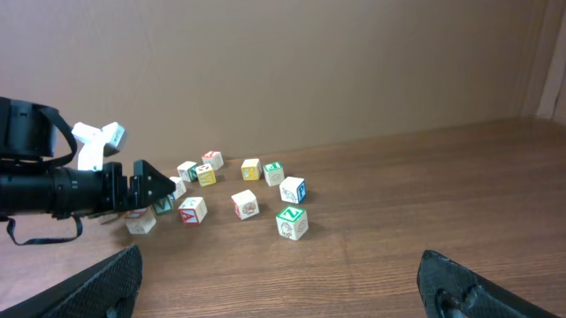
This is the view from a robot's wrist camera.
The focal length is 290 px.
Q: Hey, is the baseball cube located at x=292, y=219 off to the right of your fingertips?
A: yep
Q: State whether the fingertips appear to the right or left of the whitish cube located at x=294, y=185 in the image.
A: left
